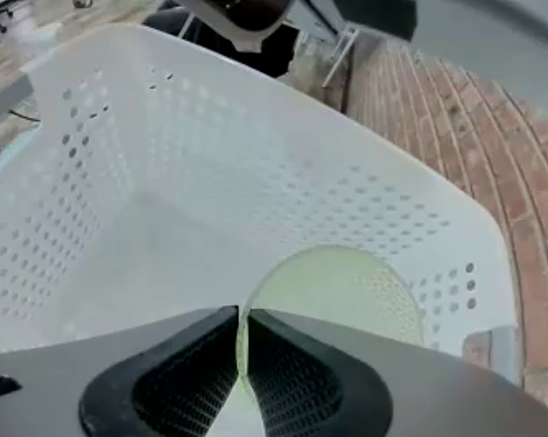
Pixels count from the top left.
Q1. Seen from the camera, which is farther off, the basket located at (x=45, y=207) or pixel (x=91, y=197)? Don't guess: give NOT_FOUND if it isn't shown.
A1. That's pixel (x=91, y=197).

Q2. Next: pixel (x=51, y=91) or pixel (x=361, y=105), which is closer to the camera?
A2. Pixel (x=51, y=91) is nearer.

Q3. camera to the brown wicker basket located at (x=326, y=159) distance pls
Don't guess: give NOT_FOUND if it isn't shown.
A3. NOT_FOUND

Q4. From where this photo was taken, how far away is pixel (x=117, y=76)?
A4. 15.3 cm.

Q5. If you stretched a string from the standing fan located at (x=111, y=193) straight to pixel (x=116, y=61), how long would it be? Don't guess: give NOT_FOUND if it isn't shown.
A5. NOT_FOUND

